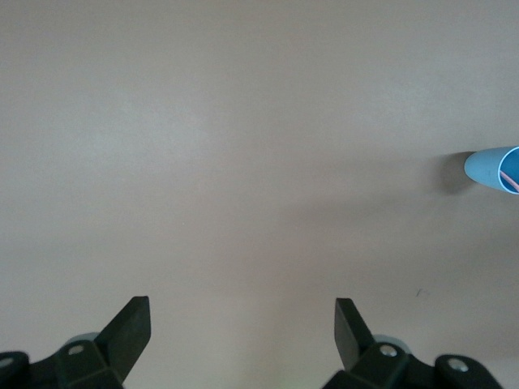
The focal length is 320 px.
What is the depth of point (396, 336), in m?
0.658
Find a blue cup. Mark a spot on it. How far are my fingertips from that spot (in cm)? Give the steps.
Where the fingertips would meet: at (242, 316), depth ≈ 16.4 cm
Blue cup: at (491, 168), depth ≈ 51.7 cm
Ahead = object depth − fingertip depth = 51.7 − 16.4 = 35.3 cm
Right of the fingertips ≈ 39.0 cm
Down from the fingertips ≈ -11.2 cm
Total distance = √(ahead² + right² + down²) = √(35.3² + 39.0² + (-11.2)²) = 53.8 cm
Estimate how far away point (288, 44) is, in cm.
55.6
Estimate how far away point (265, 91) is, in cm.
57.0
